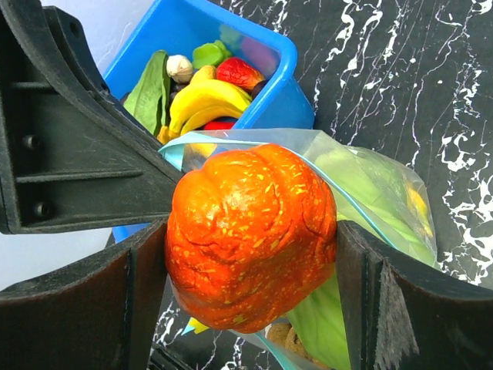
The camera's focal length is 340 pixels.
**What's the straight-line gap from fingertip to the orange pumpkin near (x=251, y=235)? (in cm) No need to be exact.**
About 4 centimetres.

